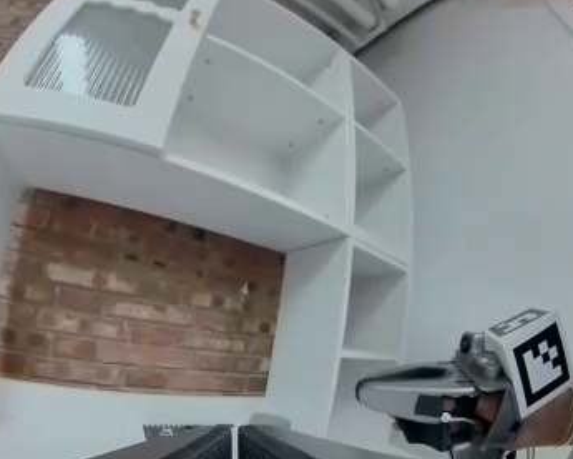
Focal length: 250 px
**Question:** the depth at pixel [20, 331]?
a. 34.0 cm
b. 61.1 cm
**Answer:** a

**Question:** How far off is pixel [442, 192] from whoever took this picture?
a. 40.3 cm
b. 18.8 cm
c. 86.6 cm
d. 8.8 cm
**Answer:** c

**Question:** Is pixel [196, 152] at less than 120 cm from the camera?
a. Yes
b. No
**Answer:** a

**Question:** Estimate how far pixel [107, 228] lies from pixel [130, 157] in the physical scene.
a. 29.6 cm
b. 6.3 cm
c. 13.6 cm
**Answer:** a

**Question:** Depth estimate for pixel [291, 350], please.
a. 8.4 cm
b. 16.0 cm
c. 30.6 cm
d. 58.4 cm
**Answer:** d

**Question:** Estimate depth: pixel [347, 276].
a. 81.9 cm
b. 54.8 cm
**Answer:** b

